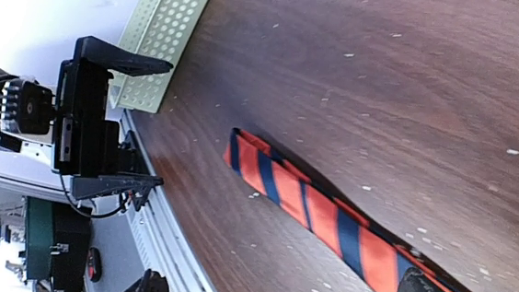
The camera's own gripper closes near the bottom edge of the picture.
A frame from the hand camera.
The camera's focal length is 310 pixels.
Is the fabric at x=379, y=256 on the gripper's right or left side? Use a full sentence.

The fabric at x=379, y=256 is positioned to the gripper's right.

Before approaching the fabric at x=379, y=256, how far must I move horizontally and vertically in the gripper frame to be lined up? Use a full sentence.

To center the fabric at x=379, y=256 on the tool axis, the gripper moves 6.7 centimetres to the right and 7.0 centimetres down.

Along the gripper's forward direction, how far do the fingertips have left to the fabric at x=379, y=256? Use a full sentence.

Depth-wise, along the approach, the fabric at x=379, y=256 lies in front of the fingers by 7.5 centimetres.

